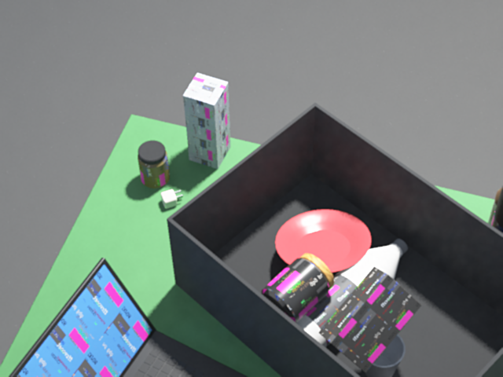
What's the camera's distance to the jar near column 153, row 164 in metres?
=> 2.09 m
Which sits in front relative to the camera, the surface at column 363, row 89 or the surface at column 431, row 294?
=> the surface at column 431, row 294
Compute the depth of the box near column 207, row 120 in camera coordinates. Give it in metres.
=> 2.07 m
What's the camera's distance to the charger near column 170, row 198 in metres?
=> 2.10 m
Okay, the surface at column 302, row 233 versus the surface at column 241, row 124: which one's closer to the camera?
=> the surface at column 302, row 233
